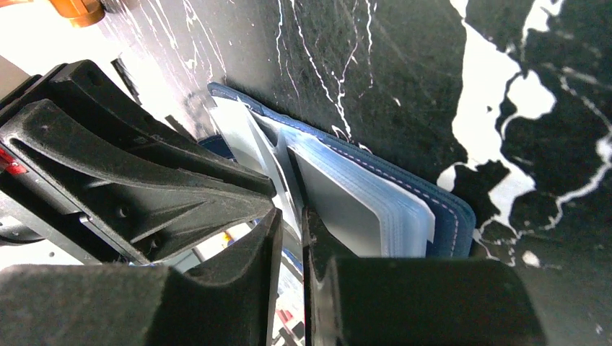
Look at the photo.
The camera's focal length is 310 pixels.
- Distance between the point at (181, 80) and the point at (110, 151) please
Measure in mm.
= 131
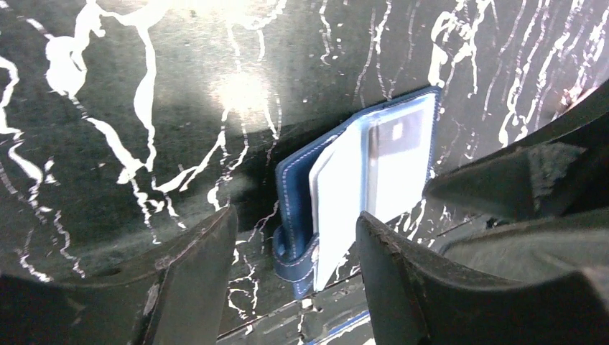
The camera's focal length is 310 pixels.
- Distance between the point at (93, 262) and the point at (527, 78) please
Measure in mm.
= 390
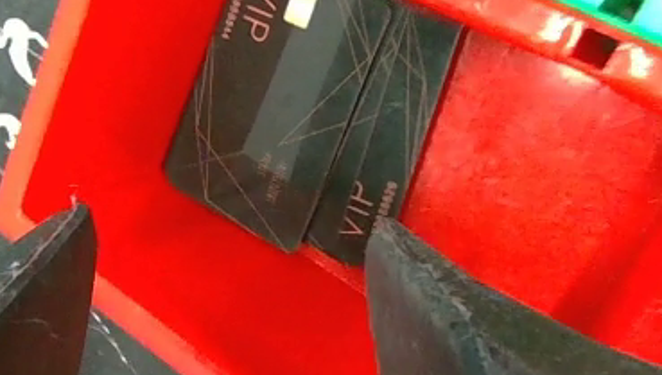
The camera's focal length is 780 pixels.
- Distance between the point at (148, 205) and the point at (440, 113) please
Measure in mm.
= 96
